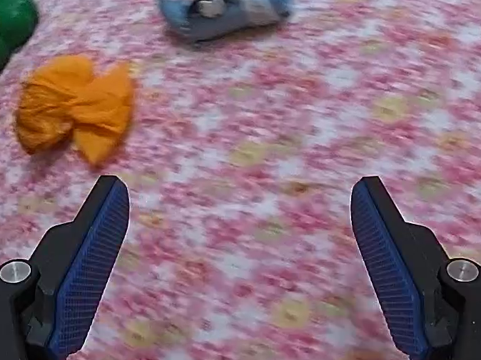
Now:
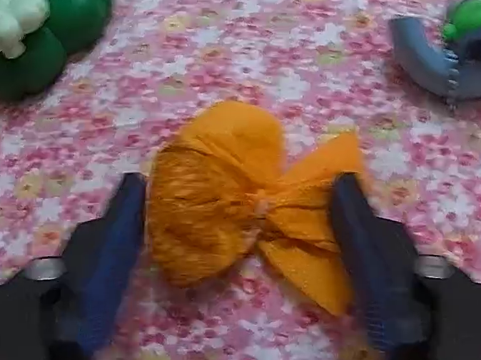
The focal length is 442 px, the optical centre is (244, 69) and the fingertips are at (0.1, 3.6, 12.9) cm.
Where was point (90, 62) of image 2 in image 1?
[23, 51]
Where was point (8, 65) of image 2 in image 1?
out of view
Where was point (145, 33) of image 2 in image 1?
[52, 29]
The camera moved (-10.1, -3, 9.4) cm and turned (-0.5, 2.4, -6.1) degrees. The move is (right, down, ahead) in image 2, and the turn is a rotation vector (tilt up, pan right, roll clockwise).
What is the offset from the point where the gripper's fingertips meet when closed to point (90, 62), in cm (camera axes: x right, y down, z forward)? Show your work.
In image 1: (23, 51)
Lens distortion: too large to triangulate
Estimated depth ≈ 19.2 cm
Right of the camera ≈ -7.0 cm
Down from the camera ≈ -0.3 cm
Offset = (right, down, depth) − fingertips = (-7.0, -0.3, 19.2) − (0.1, 3.6, 12.9) = (-7.1, -3.9, 6.3) cm
Between the fingers? no
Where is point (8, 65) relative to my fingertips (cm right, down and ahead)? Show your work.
In image 1: out of view, so can't triangulate
Estimated depth ≈ 17.5 cm
Right of the camera ≈ -10.4 cm
Down from the camera ≈ -0.2 cm
Offset = (right, down, depth) − fingertips = (-10.4, -0.2, 17.5) − (0.1, 3.6, 12.9) = (-10.5, -3.8, 4.6) cm
Between the fingers? no
